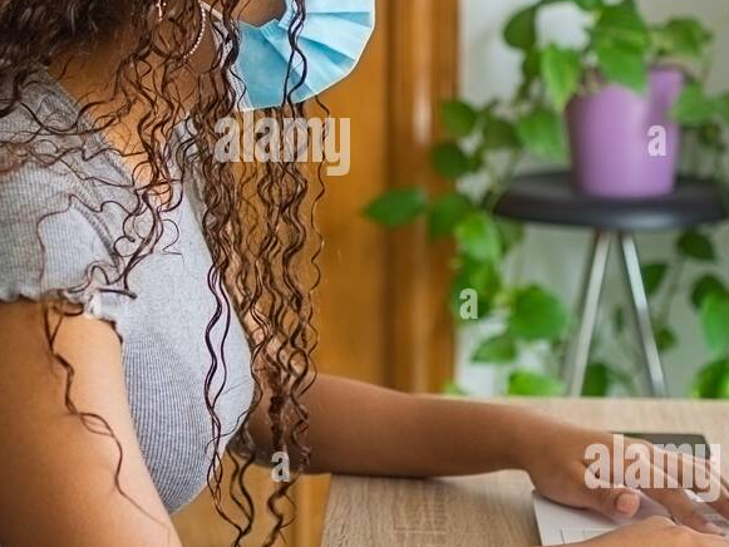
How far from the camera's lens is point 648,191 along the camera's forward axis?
2703mm

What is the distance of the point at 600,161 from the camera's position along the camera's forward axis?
106 inches

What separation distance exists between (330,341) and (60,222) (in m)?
2.02

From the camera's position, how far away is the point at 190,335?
126cm

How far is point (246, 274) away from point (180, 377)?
0.75 ft

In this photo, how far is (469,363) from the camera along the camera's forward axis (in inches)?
121

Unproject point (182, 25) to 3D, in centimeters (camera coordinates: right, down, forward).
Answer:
(-13, -17, 122)

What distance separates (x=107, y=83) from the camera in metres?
1.24

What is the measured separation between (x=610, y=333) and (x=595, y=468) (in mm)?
1600

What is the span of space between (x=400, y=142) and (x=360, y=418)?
1.53 meters

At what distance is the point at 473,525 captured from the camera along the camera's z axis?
4.61 ft

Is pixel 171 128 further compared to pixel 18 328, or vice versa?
pixel 171 128

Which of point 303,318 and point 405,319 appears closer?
point 303,318

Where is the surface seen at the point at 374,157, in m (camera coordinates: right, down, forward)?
(0.02, -0.20, 3.03)

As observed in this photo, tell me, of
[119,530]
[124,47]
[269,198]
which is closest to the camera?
[119,530]

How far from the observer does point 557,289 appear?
3037 millimetres

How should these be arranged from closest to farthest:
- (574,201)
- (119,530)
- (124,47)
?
(119,530)
(124,47)
(574,201)

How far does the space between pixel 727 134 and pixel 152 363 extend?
186cm

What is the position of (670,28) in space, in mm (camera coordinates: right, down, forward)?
(462, -371, 2712)

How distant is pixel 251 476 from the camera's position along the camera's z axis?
3075 millimetres

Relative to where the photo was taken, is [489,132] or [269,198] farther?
[489,132]

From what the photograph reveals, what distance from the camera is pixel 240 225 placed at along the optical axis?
1447mm

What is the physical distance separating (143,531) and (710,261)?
1942 millimetres
